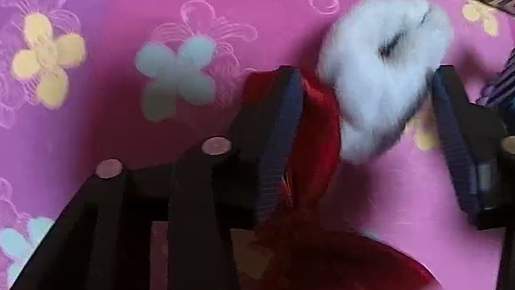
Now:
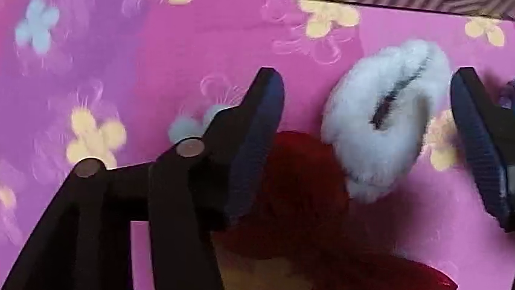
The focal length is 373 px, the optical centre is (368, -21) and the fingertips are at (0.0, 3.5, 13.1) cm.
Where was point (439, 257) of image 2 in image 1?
[412, 242]
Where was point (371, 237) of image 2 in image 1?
[343, 213]
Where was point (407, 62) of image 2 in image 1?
[411, 16]
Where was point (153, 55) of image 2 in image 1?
out of view
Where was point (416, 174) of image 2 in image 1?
[398, 150]
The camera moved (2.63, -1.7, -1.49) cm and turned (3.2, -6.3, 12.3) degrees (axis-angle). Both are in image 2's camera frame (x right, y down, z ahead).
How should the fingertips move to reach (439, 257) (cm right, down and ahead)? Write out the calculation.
Same point in image 1: (412, 242)
Lens distortion: noticeable, but triangulation still works here
Corrected for the turn = (412, 242) rotated by (-3.2, 6.3, -12.3) degrees = (519, 261)
Parallax in x = 519 − 439 = 80 px
Pixels from centre = 519 − 368 = 151 px
Depth = (focal length × move right − pixels from centre × move ahead) ÷ parallax = (373 × 2.63 − 151 × (-1.49)) ÷ 80 = (980.99 − (-224.99)) ÷ 80 = 1205.98 ÷ 80 = 15.1 cm
Right of the camera ≈ 3.6 cm
Down from the camera ≈ 14.4 cm
Offset = (right, down, depth) − fingertips = (3.6, 14.4, 15.1) − (0.0, 3.5, 13.1) = (3.6, 10.9, 2.0) cm
Is that point where the fingertips would close? no
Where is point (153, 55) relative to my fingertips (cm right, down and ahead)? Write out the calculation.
Same point in image 1: out of view, so can't triangulate
Depth ≈ 17.7 cm
Right of the camera ≈ -11.9 cm
Down from the camera ≈ 4.2 cm
Offset = (right, down, depth) − fingertips = (-11.9, 4.2, 17.7) − (0.0, 3.5, 13.1) = (-11.9, 0.7, 4.6) cm
Is that point where the fingertips would close? no
